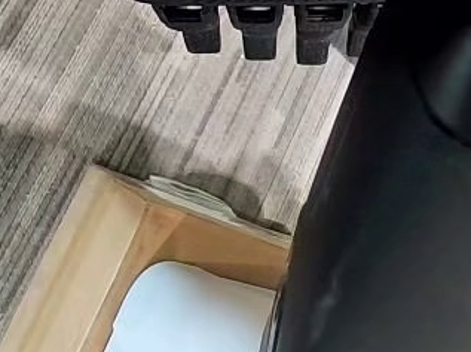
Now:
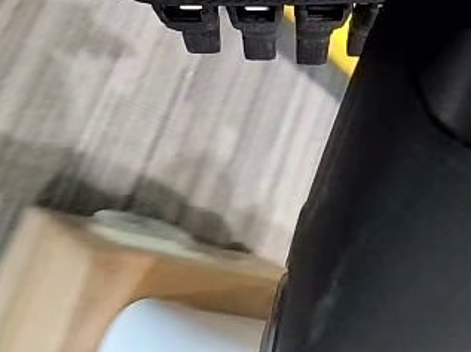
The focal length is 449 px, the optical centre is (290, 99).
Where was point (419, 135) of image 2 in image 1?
on the gripper
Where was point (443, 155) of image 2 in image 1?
on the gripper
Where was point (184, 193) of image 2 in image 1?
[230, 170]
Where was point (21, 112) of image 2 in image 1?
[88, 77]
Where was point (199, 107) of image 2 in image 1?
[250, 88]
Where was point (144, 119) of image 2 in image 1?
[198, 95]
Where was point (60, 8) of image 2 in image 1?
out of view
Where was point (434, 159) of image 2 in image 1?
on the gripper
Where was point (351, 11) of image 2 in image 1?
on the gripper
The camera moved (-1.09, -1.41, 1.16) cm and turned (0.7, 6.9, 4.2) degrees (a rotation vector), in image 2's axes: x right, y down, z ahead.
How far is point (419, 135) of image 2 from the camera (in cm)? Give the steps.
In image 1: it moves with the camera, so can't triangulate
Depth by eye ≈ 6.5 cm
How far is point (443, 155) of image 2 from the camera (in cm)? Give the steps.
In image 1: it moves with the camera, so can't triangulate
Depth by eye ≈ 6.4 cm
